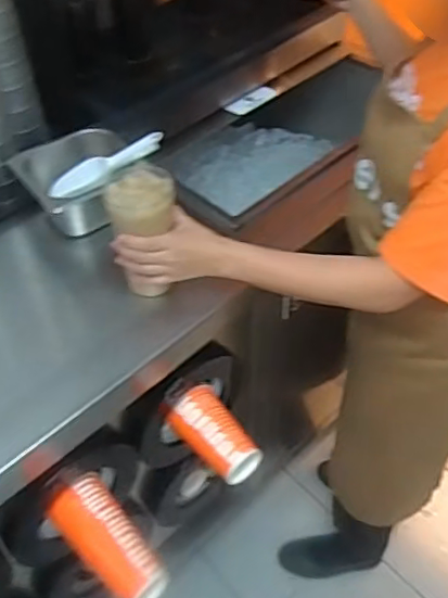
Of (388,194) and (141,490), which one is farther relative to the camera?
(141,490)

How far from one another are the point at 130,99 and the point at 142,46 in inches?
3.62

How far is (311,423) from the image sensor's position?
5.200 ft

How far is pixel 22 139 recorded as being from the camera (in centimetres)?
102.6

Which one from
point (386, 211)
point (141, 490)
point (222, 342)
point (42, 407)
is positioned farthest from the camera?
point (141, 490)

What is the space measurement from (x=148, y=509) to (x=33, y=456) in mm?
376

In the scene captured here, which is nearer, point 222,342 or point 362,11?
point 222,342

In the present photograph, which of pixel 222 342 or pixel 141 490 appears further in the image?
pixel 141 490

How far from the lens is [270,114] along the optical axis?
136.4 centimetres

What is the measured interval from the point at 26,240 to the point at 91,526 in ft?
1.671

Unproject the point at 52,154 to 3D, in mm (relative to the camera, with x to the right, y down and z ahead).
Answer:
(-265, -223, 955)

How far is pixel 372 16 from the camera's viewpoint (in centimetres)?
105.1

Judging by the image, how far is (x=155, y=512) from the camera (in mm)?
1075

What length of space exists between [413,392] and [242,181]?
56.9 centimetres

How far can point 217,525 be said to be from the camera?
1.436 meters

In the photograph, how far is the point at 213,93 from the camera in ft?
3.693

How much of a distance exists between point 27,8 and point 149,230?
455 millimetres

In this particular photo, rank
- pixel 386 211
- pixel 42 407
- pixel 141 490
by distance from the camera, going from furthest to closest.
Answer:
pixel 141 490, pixel 386 211, pixel 42 407

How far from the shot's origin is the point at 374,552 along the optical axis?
137.2cm

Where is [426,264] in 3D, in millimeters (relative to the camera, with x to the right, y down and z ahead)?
(230, -41, 746)

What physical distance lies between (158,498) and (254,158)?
0.714 m

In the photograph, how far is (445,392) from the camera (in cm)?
102.6

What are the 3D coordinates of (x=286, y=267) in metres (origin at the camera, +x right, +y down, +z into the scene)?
(0.076, -0.040, 0.792)
